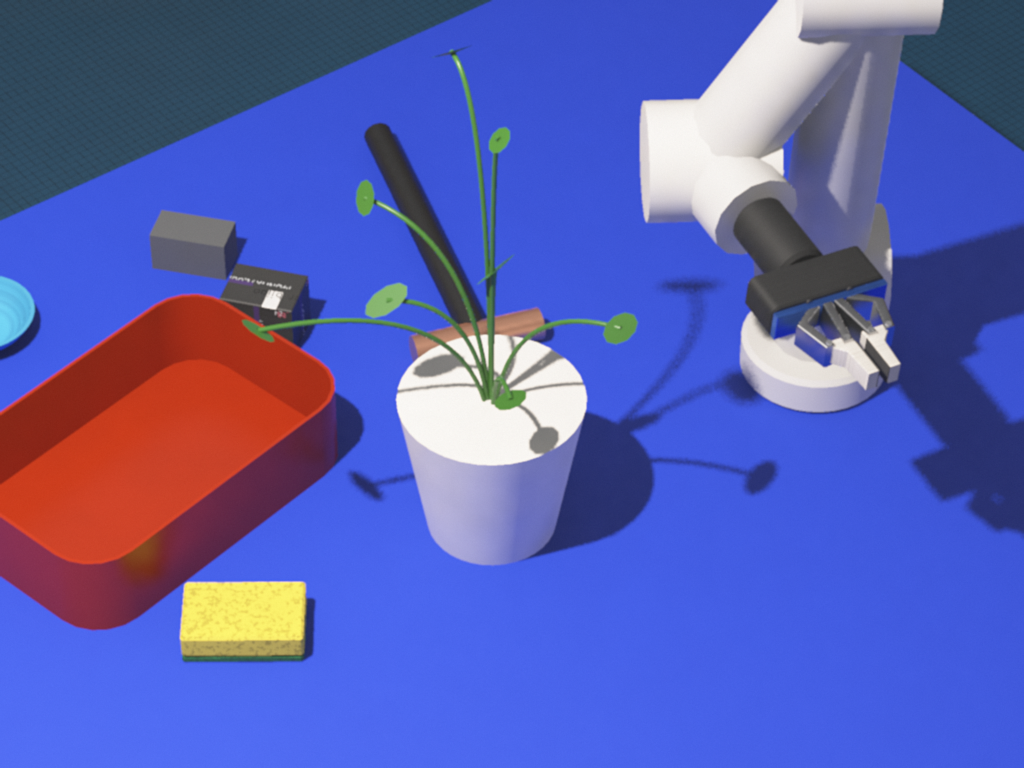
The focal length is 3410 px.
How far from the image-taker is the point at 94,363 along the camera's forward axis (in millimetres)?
2723

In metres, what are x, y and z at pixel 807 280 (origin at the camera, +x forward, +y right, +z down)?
(2.466, 0.213, -0.075)

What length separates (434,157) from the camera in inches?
118.37

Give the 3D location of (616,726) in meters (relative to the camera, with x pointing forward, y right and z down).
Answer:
(2.523, 0.077, 0.253)

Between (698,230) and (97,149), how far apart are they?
1.284 metres

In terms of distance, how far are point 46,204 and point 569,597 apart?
2.120 feet

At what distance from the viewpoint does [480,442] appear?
2556 mm

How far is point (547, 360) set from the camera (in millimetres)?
2622

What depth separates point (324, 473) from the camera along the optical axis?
2.712 metres

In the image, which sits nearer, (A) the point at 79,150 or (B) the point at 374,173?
(B) the point at 374,173

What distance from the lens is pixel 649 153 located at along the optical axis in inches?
99.56

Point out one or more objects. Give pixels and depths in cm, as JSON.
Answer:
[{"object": "hammer", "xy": [426, 220], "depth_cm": 290.4}, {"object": "sponge", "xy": [243, 622], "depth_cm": 256.1}]

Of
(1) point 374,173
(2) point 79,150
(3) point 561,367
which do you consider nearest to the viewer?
(3) point 561,367

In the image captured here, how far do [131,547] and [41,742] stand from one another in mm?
160

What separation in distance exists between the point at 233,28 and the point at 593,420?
1.572 metres

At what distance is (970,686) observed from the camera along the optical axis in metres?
2.552

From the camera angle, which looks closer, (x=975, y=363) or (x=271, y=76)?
(x=975, y=363)

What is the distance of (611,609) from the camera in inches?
102.72
